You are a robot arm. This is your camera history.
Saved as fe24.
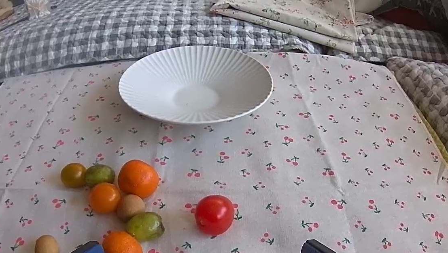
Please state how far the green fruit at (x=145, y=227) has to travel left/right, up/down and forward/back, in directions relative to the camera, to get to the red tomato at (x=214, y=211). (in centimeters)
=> right 6.4, up 1.6, back 0.1
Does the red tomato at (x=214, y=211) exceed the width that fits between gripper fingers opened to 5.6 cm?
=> No
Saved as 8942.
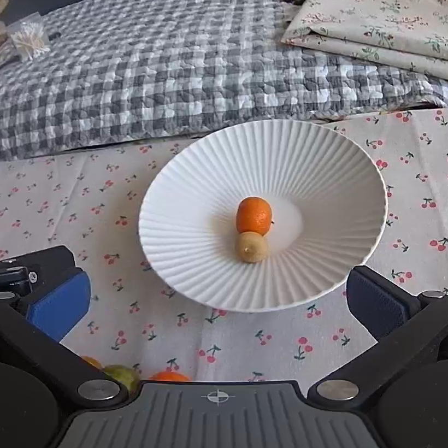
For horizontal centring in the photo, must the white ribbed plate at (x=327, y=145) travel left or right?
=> left
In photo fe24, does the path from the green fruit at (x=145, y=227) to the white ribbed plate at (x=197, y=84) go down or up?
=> up
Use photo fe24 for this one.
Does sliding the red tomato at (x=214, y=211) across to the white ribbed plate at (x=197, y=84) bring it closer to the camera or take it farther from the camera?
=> farther
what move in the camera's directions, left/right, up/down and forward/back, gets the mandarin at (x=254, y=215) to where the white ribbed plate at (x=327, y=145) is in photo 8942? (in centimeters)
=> right 7.4, up 6.3, forward 4.2
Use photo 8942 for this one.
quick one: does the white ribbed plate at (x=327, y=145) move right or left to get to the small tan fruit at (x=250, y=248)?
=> left
